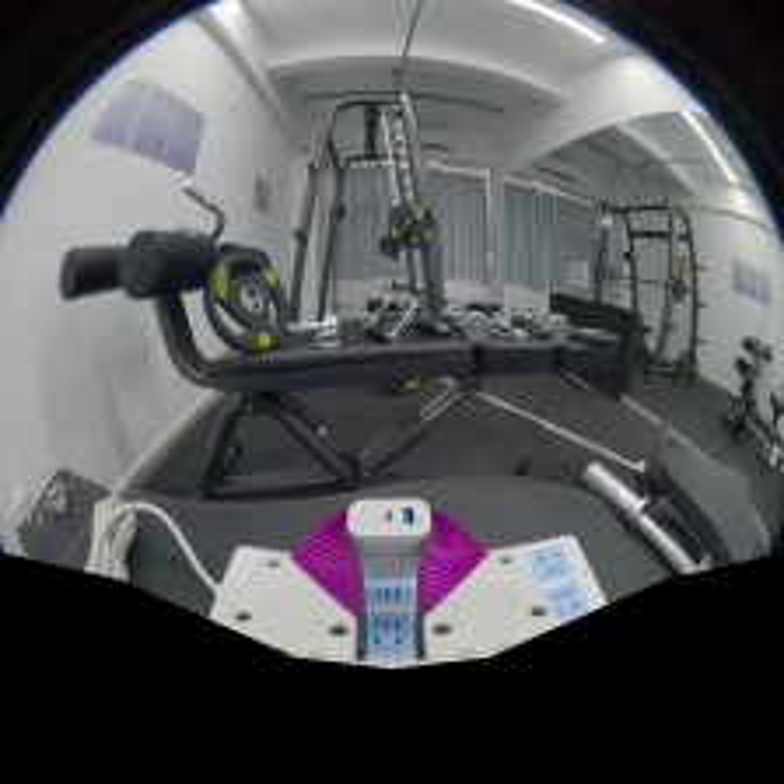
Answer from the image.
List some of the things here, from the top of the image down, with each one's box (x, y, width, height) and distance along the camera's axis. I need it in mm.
1. gray curtain: [340, 168, 146, 116]; 3851 mm
2. gray curtain: [504, 182, 94, 116]; 4083 mm
3. black weight plate: [388, 203, 46, 45]; 1717 mm
4. black weight bench: [60, 231, 552, 269]; 393 mm
5. black weight plate: [203, 248, 84, 106]; 651 mm
6. silver dumbbell: [511, 304, 59, 39]; 717 mm

